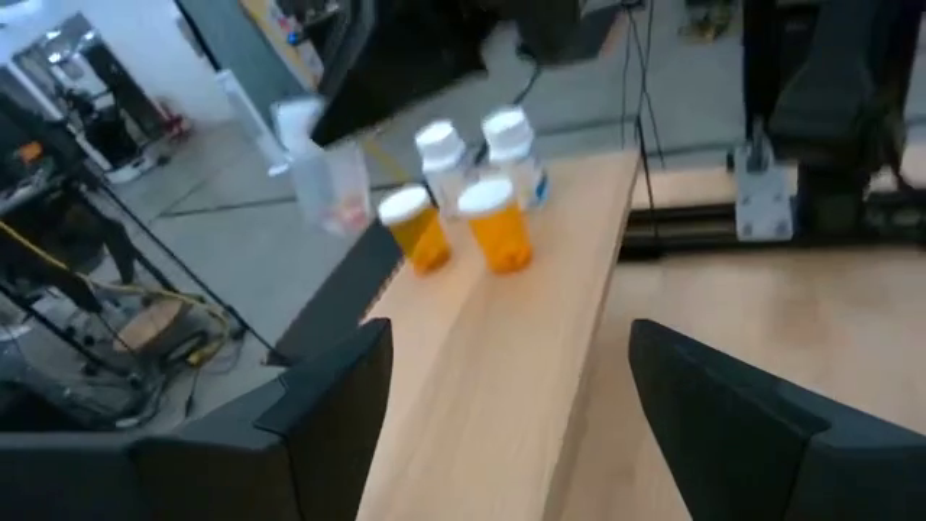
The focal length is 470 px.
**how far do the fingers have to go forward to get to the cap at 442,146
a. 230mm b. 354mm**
b

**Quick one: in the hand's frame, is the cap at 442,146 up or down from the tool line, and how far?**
10mm up.

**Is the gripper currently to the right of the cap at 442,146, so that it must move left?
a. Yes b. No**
a

